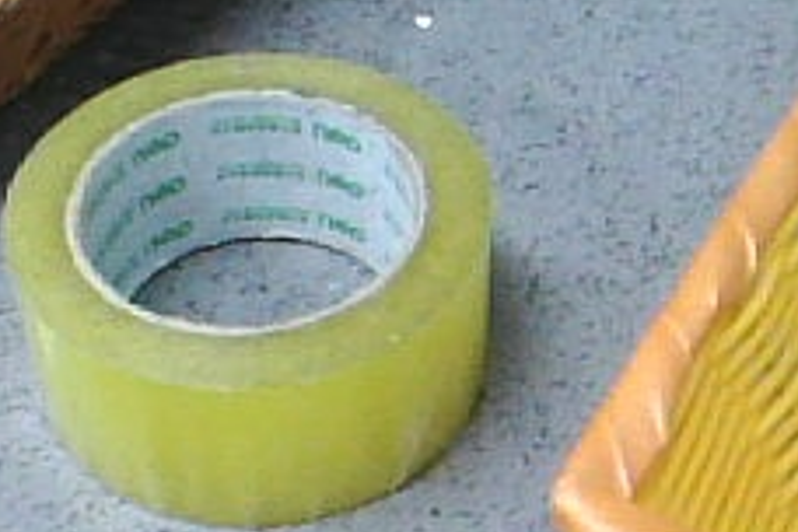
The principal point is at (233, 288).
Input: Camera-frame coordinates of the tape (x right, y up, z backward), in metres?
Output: (0.013, -0.027, -0.359)
